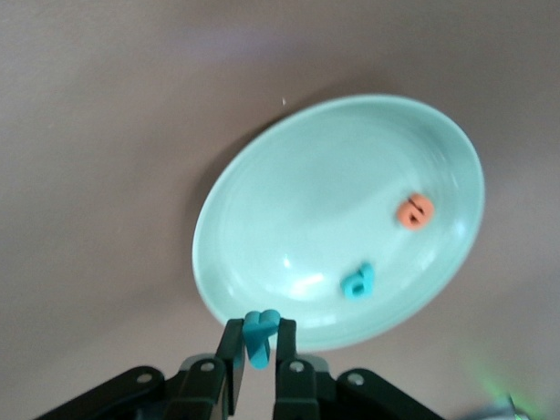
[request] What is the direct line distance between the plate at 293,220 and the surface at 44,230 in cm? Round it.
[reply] 15 centimeters
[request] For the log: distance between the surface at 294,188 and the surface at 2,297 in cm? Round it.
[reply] 20 centimeters
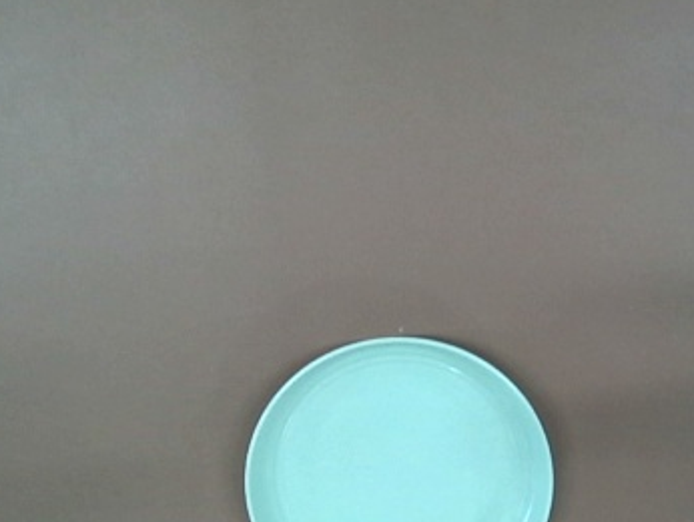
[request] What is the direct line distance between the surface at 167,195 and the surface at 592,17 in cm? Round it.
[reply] 28 centimeters
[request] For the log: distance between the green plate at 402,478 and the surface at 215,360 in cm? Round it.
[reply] 15 centimeters
